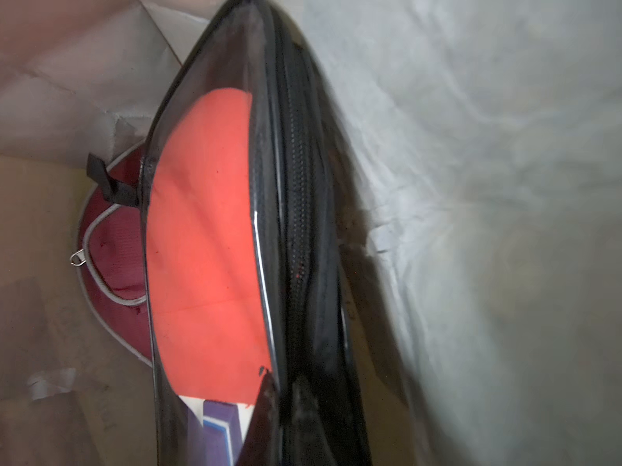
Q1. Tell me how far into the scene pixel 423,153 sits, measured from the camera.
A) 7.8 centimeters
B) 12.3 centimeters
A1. A

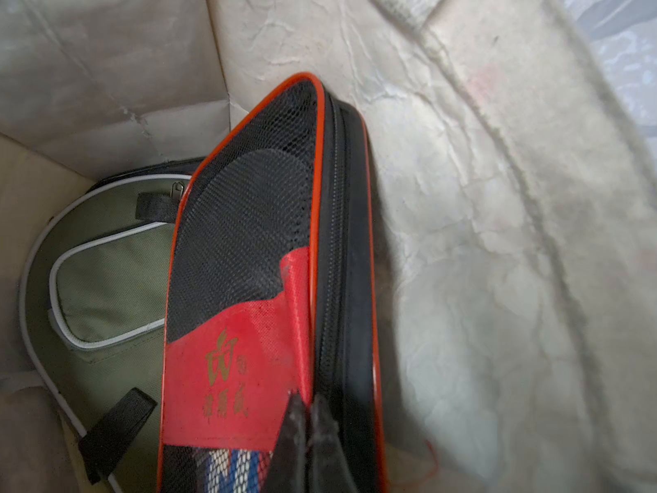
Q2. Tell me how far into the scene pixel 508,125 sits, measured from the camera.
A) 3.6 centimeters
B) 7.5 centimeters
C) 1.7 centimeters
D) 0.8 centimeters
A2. B

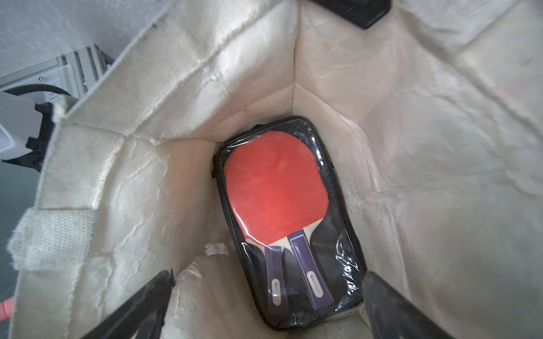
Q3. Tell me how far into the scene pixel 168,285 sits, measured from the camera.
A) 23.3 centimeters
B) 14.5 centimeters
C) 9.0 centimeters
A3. C

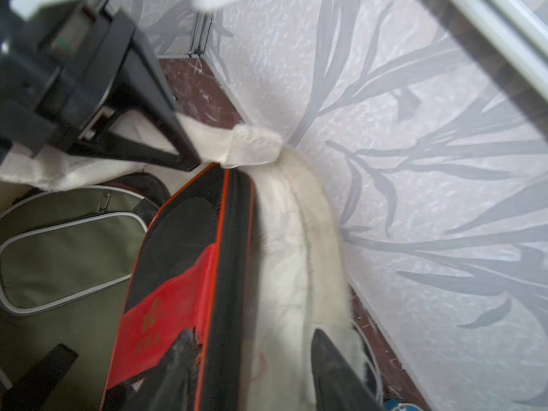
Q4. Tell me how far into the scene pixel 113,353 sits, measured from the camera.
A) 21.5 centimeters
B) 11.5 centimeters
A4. A

